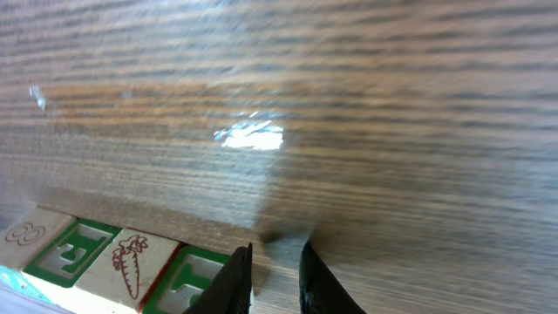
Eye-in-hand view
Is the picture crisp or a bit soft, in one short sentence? The picture is a bit soft and blurry.
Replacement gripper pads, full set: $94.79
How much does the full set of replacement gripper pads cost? $94.79
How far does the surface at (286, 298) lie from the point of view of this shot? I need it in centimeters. 11.9cm
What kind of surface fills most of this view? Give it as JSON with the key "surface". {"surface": "brown wood-grain surface"}
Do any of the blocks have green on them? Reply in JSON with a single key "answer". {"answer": "yes"}
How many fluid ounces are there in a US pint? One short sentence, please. There are 16 US fluid ounces in a US pint.
